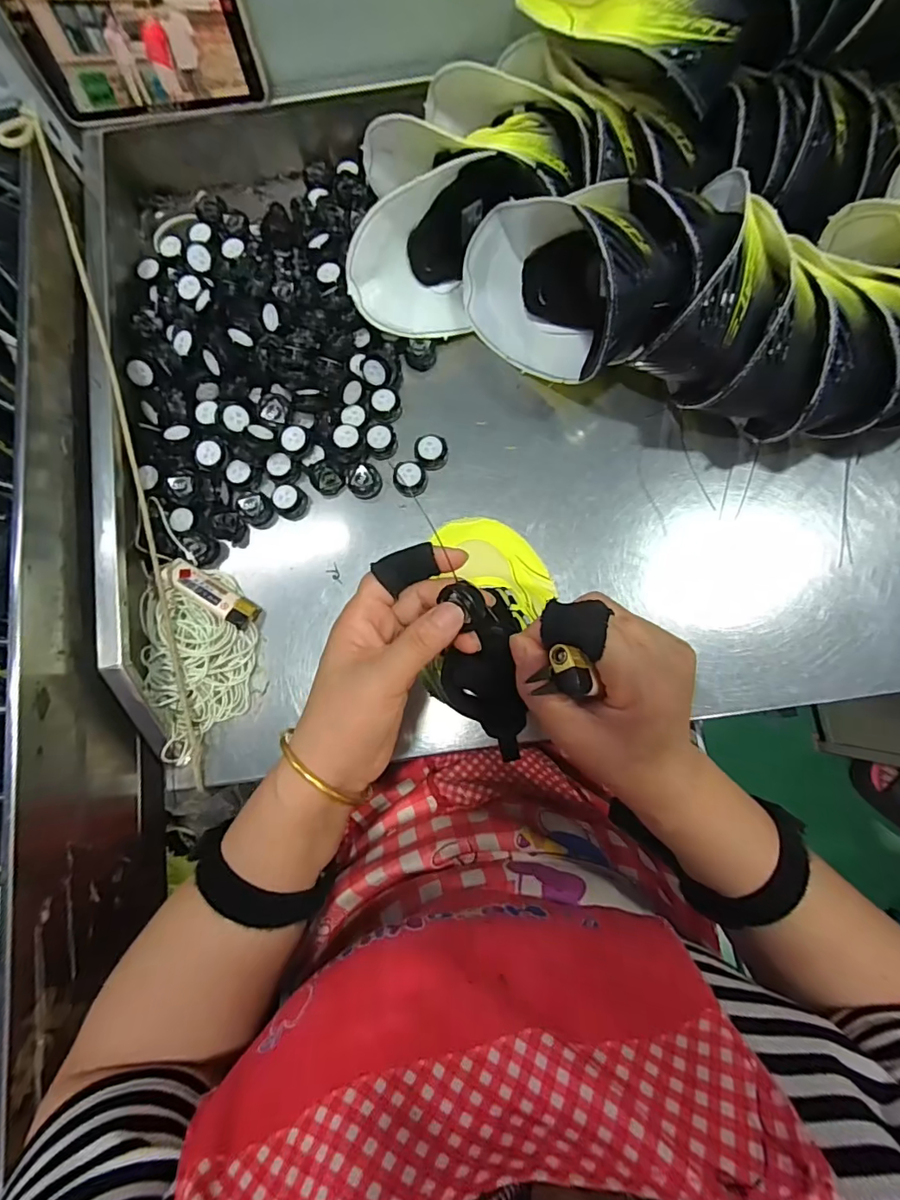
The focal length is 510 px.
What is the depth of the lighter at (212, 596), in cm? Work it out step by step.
Endpoints: (175, 562), (257, 622)
Actual span ≈ 8.2 cm
Span in the image = √((257 − 175)² + (622 − 562)²) = 102 px
Distance from the camera = focal length × actual span ÷ span in the image = 510 × 8.2 ÷ 102 = 41.0 cm
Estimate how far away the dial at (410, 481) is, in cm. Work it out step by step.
Endpoints: (410, 461), (410, 497)
Actual span ≈ 3.0 cm
Span in the image = 497 − 461 = 36 px
Distance from the camera = focal length × actual span ÷ span in the image = 510 × 3.0 ÷ 36 = 42.5 cm
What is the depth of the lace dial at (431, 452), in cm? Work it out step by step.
Endpoints: (431, 434), (431, 470)
Actual span ≈ 3.0 cm
Span in the image = 470 − 434 = 36 px
Distance from the camera = focal length × actual span ÷ span in the image = 510 × 3.0 ÷ 36 = 42.5 cm
